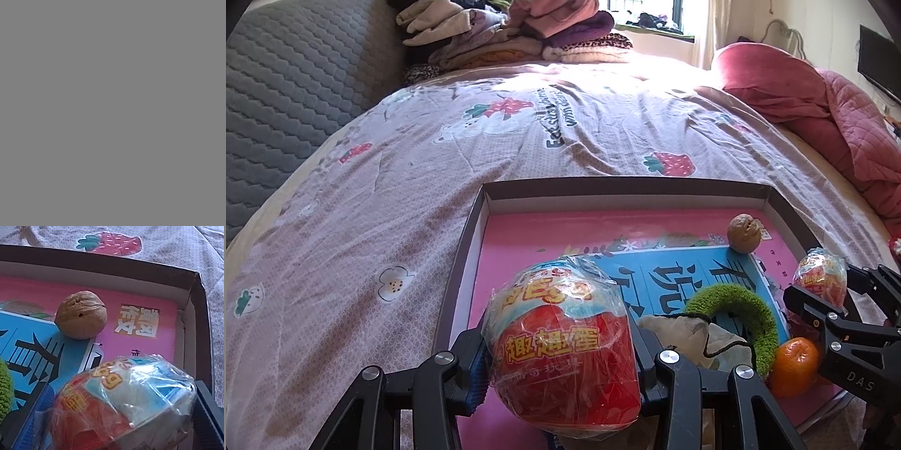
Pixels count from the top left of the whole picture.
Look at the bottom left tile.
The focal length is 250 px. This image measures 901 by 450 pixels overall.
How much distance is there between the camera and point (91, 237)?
0.924 feet

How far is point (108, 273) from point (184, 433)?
14.7 cm

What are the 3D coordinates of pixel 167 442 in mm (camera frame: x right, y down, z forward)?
(22, 43, 96)

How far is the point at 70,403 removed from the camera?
9.6 cm

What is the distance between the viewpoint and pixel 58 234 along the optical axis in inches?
11.20

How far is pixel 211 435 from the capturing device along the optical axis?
8.2cm

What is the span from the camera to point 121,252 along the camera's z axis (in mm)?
263

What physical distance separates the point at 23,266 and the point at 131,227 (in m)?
0.15

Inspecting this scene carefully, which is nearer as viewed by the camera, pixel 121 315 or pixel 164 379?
pixel 164 379

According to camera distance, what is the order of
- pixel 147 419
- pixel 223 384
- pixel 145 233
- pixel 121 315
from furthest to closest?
pixel 145 233, pixel 121 315, pixel 223 384, pixel 147 419

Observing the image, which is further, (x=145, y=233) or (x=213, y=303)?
(x=145, y=233)

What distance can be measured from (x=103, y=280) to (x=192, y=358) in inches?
3.98

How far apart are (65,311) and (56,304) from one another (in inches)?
1.54

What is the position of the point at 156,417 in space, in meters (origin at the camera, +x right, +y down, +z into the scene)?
(0.016, 0.030, 0.090)

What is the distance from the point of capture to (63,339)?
176 millimetres

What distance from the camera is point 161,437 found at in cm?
9.3

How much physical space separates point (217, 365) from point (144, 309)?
71 mm

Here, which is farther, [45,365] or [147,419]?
[45,365]

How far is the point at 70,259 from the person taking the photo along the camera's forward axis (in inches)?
8.20

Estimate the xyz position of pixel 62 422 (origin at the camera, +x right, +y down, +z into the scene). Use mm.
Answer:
(-19, 33, 94)

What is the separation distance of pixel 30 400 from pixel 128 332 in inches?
3.82

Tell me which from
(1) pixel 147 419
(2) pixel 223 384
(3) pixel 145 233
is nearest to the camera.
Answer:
(1) pixel 147 419

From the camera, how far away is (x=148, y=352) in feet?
0.55
